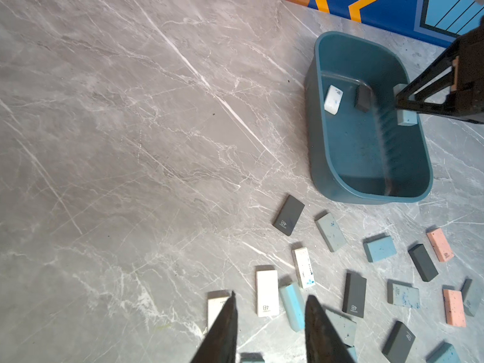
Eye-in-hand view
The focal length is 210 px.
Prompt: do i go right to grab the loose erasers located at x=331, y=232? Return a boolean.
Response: True

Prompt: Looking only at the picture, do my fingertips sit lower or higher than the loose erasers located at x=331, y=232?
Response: Lower

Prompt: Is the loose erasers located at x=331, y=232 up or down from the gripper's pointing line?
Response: Down

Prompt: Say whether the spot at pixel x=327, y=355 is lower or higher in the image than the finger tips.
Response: Lower

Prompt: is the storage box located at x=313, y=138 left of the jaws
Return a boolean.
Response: False

